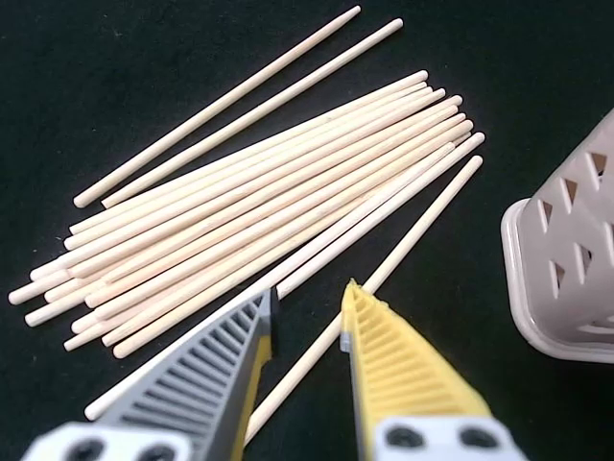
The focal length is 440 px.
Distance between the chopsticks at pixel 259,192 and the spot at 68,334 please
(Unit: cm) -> 9.7
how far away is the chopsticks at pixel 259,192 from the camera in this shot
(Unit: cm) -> 19.6
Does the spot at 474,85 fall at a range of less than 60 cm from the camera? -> yes
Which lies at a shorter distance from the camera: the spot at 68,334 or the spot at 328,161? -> spot at 68,334
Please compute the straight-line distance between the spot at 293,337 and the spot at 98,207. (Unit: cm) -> 10.6
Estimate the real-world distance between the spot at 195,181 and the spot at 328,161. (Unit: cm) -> 6.2
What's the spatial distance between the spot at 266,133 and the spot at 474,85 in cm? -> 11.6
